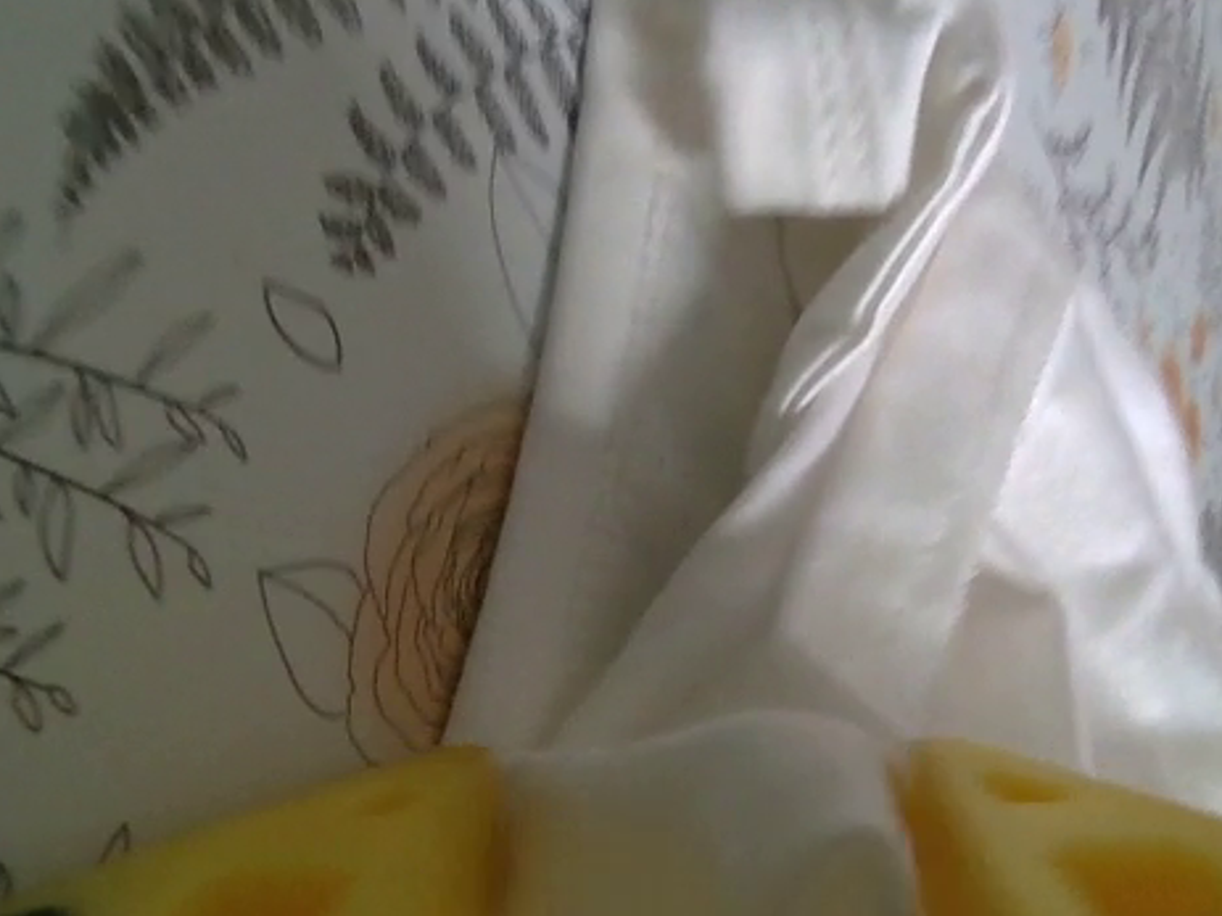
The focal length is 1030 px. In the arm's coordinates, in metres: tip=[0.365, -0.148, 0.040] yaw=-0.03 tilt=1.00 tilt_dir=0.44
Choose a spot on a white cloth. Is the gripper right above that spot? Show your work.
White cloth: at (727, 568)
Going straight down, the gripper lands at: (623, 764)
Offset right in the image ≈ 0.011 m
Offset up in the image ≈ 0.017 m
Image right, in the arm's axes = (cos(yaw), sin(yaw)) = (cos(-0.03), sin(-0.03)) = (1.000, -0.030)
Image up, in the arm's axes = (-sin(yaw), cos(yaw)) = (0.030, 1.000)
Move = offset right · image right + offset up · image up = 0.011 · (1.000, -0.030) + 0.017 · (0.030, 1.000) = (0.012, 0.017) m
Target = tip + move = (0.365, -0.148) + (0.012, 0.017) = (0.377, -0.131) m
Length of the move = √(0.012² + 0.017²) = 0.021 m
Lined up (within 0.02 m)? 0.021 ≥ 0.02, so no
